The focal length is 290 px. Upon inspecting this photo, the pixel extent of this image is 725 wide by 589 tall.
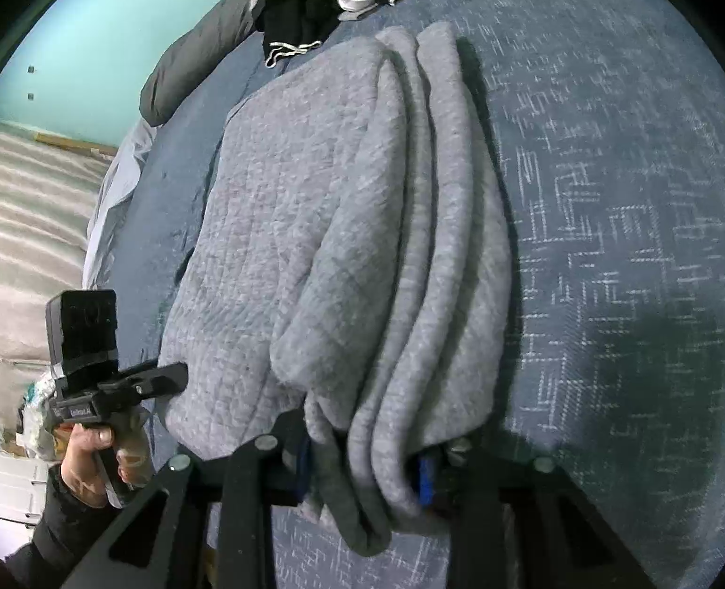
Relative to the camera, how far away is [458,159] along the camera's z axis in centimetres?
9.9

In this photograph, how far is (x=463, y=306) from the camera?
0.09 m

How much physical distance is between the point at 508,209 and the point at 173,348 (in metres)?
0.23

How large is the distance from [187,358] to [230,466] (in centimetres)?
13.1

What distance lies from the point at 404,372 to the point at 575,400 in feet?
0.20

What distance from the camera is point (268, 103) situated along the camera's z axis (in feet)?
0.63

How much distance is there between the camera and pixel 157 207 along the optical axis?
1.683 feet

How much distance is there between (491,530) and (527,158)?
5.49 inches

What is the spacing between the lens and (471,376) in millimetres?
84

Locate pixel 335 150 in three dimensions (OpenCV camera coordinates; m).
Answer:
(-0.014, -0.075, 0.135)

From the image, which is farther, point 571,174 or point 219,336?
point 219,336

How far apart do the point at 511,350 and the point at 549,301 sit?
0.077 feet

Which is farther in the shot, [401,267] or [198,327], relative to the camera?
[198,327]

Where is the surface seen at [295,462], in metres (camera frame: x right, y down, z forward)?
(-0.019, 0.047, 0.070)

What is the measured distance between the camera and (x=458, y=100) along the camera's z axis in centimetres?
10.8

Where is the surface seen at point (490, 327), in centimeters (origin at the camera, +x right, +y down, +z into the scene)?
(4.2, 1.1, 8.7)

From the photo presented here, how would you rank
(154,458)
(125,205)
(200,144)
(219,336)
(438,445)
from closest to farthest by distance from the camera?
(438,445)
(219,336)
(154,458)
(200,144)
(125,205)

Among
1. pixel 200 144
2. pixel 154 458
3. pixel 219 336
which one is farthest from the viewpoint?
pixel 200 144

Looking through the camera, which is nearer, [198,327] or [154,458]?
[198,327]

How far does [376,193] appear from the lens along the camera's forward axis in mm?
97

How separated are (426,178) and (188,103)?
1022 millimetres

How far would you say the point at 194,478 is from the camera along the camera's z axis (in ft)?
0.19

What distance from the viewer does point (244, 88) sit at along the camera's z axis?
1.257 ft
